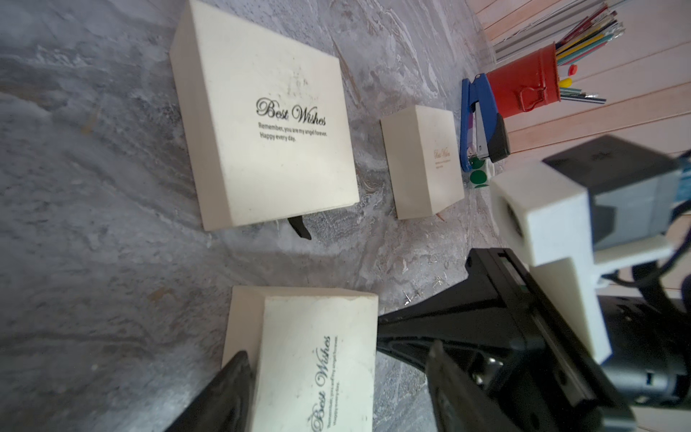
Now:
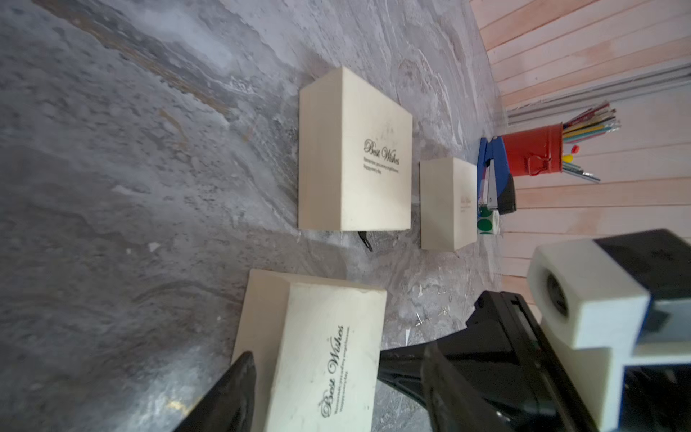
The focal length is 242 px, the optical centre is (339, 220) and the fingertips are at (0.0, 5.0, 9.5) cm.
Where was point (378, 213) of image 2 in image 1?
[298, 193]
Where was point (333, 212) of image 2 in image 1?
[221, 204]
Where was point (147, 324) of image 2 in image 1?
out of view
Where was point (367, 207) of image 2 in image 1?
[278, 188]
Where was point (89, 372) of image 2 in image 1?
out of view
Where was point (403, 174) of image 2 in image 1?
[335, 136]
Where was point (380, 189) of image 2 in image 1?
[297, 161]
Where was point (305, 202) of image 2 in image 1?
[202, 197]
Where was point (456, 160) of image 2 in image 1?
[421, 108]
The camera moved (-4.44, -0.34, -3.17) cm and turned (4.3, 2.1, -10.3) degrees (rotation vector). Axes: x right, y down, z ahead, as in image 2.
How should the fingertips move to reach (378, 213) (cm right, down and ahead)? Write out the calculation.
In image 1: (298, 193)
Lens distortion: small
Without the rotation = (298, 193) rotated by (-4.3, -2.1, 10.3) degrees = (293, 203)
Shift in x = 293 - 378 = -85 px
Pixels from centre = 293 - 339 = -46 px
Depth = (focal length × move right - pixels from centre × move ahead) / shift = (242 × (-4.44) - (-46) × (-3.17)) / (-85) = (-1074.48 - 145.82) / (-85) = -1220.3 / (-85) = 14.4 cm
Right of the camera = (x - centre x) × depth / focal length = (378 - 339) × 14.4 / 242 = 2.3 cm
Down from the camera = (y - centre y) × depth / focal length = (213 - 220) × 14.4 / 242 = -0.4 cm
Offset = (right, down, depth) - fingertips = (2.3, -0.4, 14.4) - (0.0, 5.0, 9.5) = (2.3, -5.4, 4.9) cm
Between the fingers? no
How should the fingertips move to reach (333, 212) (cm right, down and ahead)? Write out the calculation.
In image 1: (221, 204)
Lens distortion: small
Without the rotation = (221, 204) rotated by (-4.3, -2.1, 10.3) degrees = (214, 200)
Shift in x = 214 - 333 = -119 px
Pixels from centre = 214 - 339 = -125 px
Depth = (focal length × move right - pixels from centre × move ahead) / shift = (242 × (-4.44) - (-125) × (-3.17)) / (-119) = (-1074.48 - 396.25) / (-119) = -1470.73 / (-119) = 12.4 cm
Right of the camera = (x - centre x) × depth / focal length = (333 - 339) × 12.4 / 242 = -0.3 cm
Down from the camera = (y - centre y) × depth / focal length = (212 - 220) × 12.4 / 242 = -0.4 cm
Offset = (right, down, depth) - fingertips = (-0.3, -0.4, 12.4) - (0.0, 5.0, 9.5) = (-0.3, -5.4, 2.9) cm
Between the fingers? no
